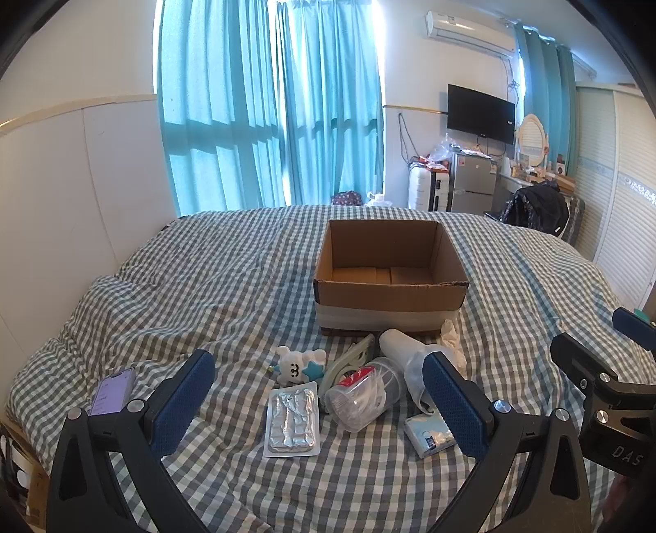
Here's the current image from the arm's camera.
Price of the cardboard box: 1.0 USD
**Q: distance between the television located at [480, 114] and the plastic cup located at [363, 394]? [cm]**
247.2

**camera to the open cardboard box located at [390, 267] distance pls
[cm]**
51.1

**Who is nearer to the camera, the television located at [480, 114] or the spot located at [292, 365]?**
spot located at [292, 365]

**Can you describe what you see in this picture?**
Two open grippers reach over a bed with a checkered cover, where an empty cardboard box sits behind several small items, with turquoise curtains and a TV in the background.

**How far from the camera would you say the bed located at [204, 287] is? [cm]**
48.8

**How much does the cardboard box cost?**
The cardboard box costs 1.0 USD.

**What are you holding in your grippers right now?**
Nothing, they're empty

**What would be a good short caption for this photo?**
Small items and an empty box on a checkered bed

